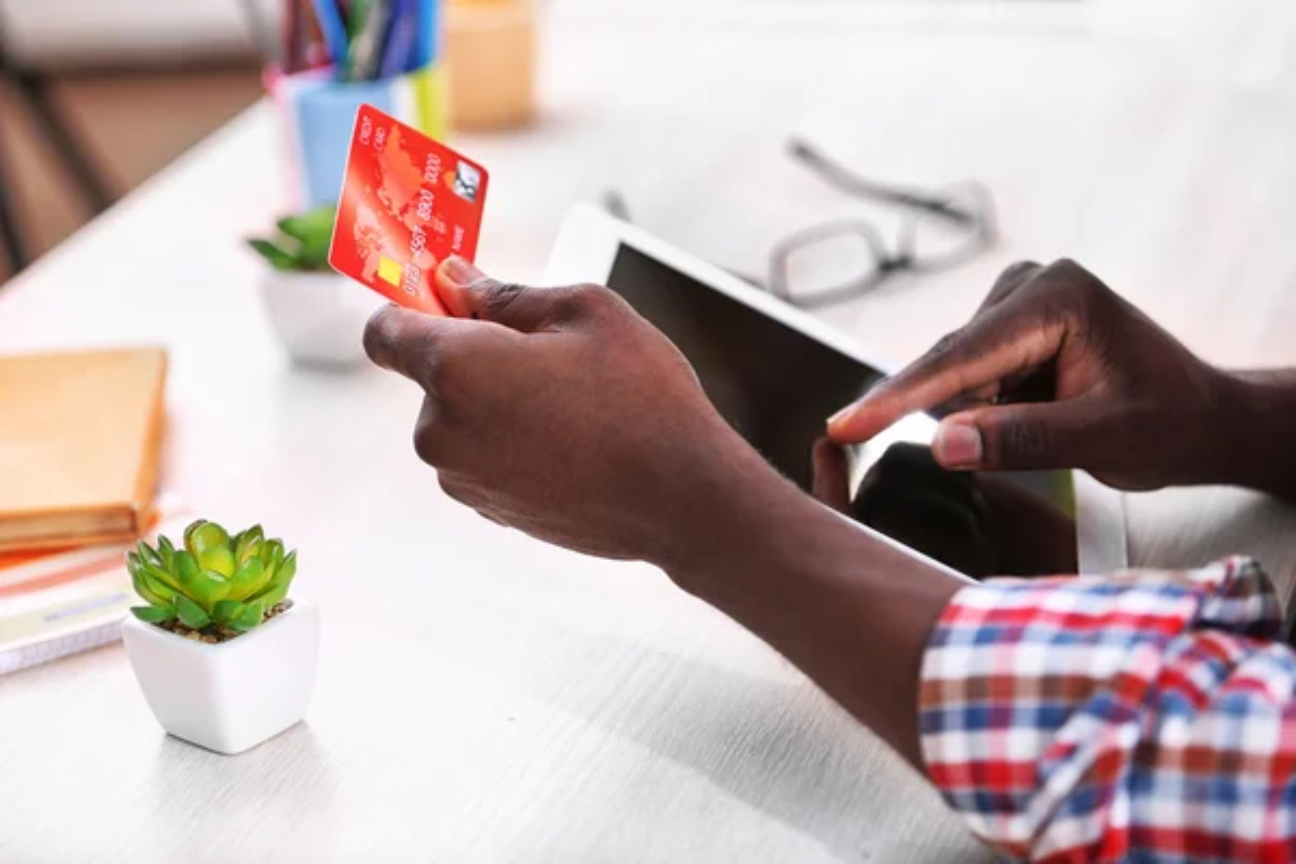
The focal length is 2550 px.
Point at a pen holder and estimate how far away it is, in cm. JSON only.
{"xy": [335, 119], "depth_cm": 117.5}
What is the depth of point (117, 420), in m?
0.97
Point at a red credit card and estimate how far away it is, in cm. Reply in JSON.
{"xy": [405, 210], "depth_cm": 86.1}
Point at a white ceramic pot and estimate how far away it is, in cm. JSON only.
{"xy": [227, 679], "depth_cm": 80.1}
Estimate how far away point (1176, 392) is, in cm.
93.0
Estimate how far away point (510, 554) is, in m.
0.94
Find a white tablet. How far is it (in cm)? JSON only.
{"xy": [817, 383], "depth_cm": 94.3}
